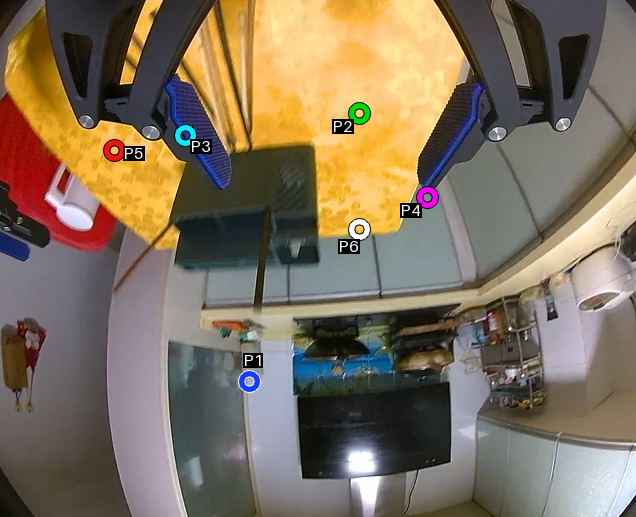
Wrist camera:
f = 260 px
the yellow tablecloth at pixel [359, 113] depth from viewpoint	0.308 m
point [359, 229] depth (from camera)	0.611 m
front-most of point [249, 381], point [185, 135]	point [185, 135]
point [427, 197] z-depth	1.156 m
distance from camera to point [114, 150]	0.305 m
